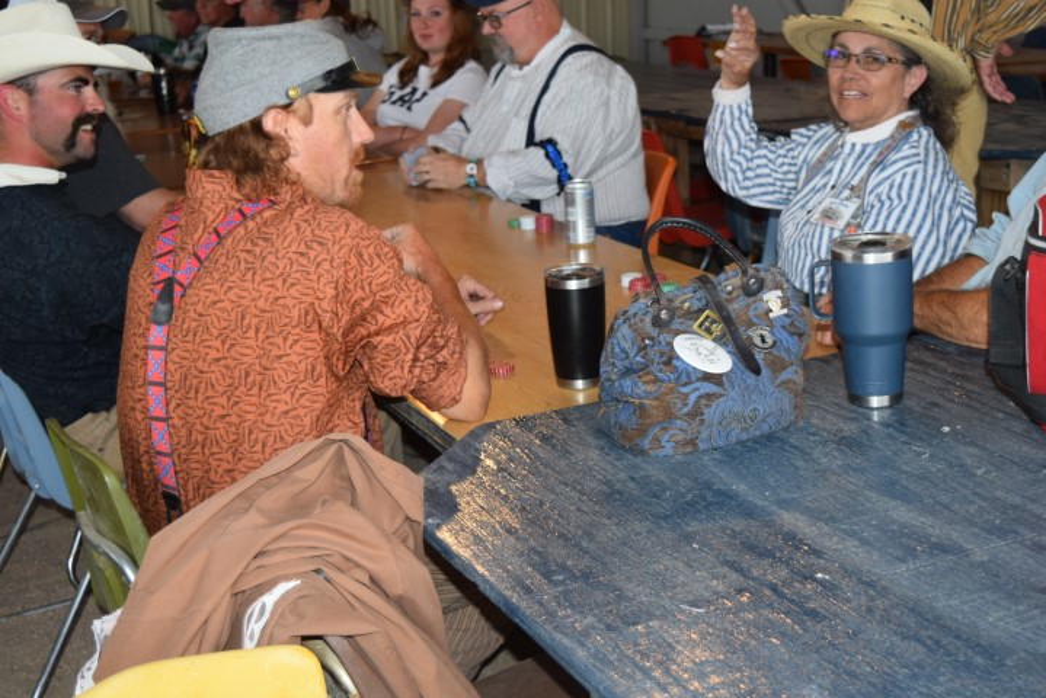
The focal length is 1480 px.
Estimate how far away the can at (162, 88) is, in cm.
537.7
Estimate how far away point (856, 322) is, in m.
1.86
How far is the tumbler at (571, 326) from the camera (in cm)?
219.5
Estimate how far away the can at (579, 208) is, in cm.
308.2
